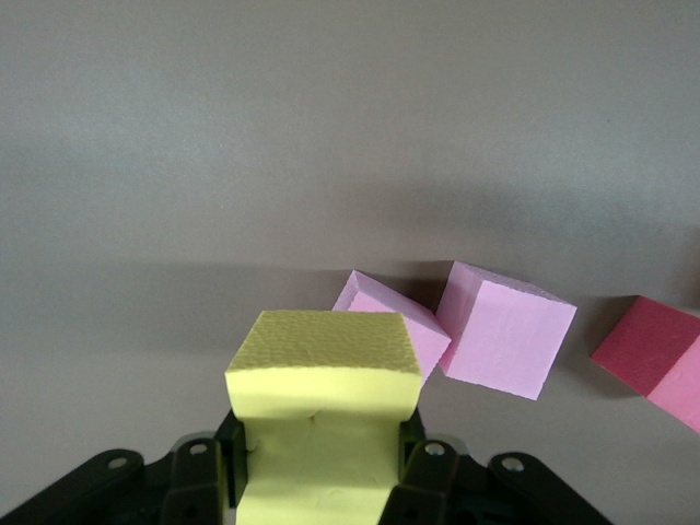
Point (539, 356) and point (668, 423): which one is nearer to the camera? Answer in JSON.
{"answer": "point (539, 356)"}
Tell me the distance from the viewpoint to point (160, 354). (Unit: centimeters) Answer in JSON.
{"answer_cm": 30.6}
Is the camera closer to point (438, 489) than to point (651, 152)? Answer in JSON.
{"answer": true}
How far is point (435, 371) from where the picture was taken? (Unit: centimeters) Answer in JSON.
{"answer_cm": 31.7}
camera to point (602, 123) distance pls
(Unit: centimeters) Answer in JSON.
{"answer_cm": 28.3}
